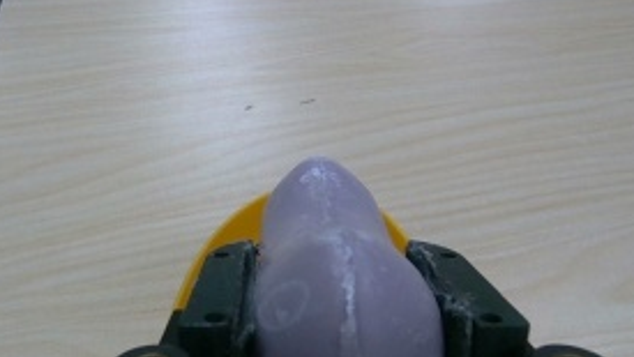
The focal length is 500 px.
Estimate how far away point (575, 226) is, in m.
0.230
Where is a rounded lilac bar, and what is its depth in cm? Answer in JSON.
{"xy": [344, 342], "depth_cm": 7.0}
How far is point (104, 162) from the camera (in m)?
0.253
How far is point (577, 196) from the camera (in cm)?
24.2
